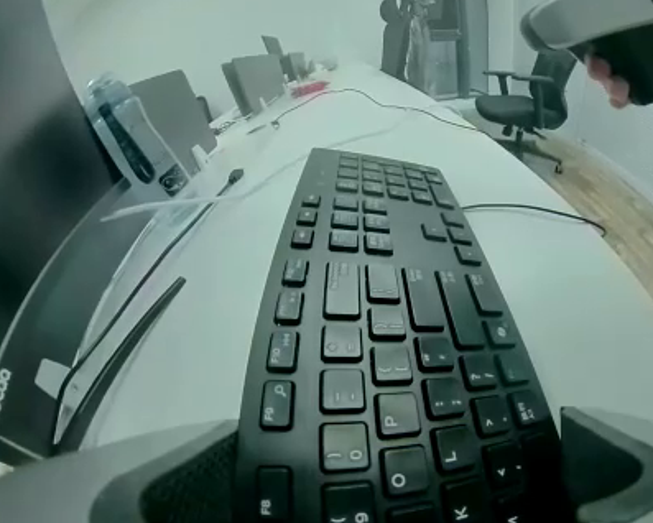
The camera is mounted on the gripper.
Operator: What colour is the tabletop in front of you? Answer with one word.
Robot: White
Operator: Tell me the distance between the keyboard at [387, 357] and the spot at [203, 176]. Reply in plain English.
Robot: A straight line from the keyboard at [387, 357] to the spot at [203, 176] would be 612 mm long.
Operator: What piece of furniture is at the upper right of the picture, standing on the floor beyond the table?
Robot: An office chair
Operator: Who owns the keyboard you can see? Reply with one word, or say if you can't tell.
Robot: Unknown
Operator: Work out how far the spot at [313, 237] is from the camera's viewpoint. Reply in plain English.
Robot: The spot at [313, 237] appears at a camera distance of 137 mm.
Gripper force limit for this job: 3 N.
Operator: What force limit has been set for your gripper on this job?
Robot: 3 N
